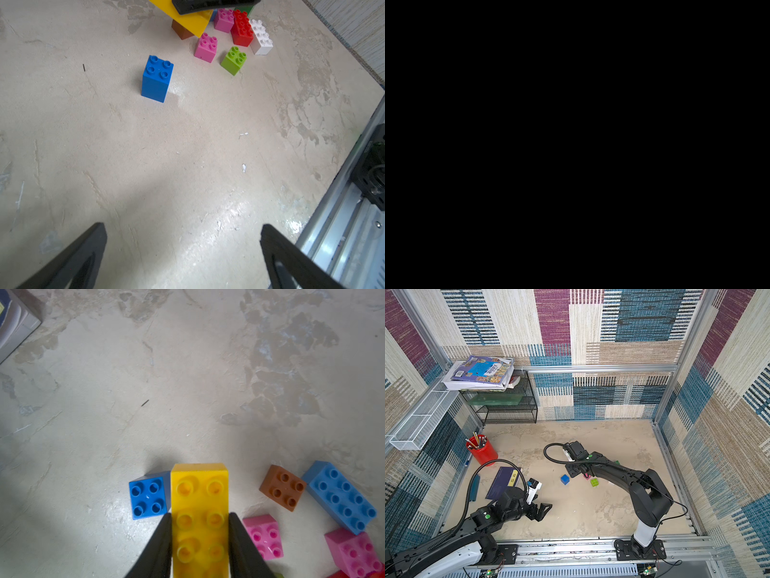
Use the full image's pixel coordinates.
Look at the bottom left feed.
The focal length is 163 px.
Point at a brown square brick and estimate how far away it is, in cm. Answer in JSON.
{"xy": [282, 488], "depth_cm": 16.8}
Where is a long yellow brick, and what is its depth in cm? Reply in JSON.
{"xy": [198, 486], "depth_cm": 8.7}
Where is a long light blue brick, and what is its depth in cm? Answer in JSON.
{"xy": [340, 496], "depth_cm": 16.5}
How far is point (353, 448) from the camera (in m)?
0.189
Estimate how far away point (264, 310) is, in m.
0.208
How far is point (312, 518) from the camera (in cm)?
18.2
